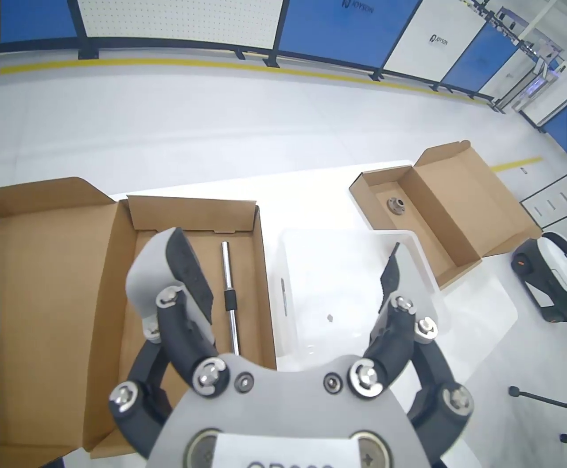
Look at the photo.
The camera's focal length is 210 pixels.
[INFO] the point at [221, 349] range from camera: 332 millimetres
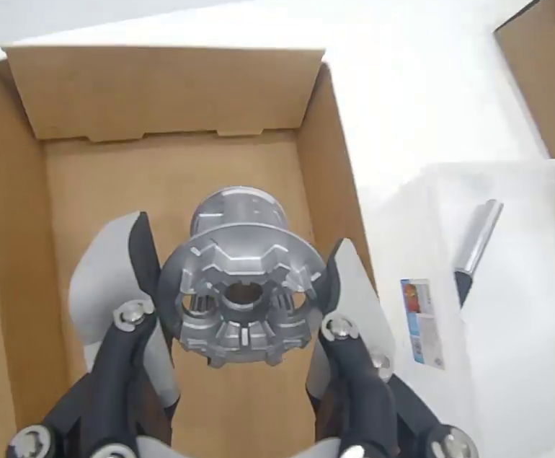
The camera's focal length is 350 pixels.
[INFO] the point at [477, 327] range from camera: 355 millimetres
